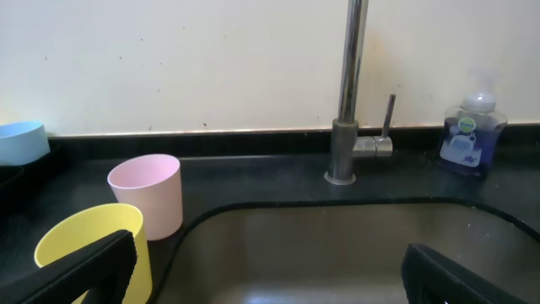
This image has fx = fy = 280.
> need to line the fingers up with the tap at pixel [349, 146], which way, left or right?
Right, judging by the image.
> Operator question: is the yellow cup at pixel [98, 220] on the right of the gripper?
Nope.
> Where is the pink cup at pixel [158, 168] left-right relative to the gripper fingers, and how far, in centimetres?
I'd say 14.7 centimetres to the left.
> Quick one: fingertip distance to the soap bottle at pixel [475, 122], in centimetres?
Estimated at 37.9 centimetres.
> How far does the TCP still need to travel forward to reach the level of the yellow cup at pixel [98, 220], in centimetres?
Around 9.6 centimetres forward.
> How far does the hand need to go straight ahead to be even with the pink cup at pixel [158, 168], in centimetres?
19.0 centimetres from the fingertips.
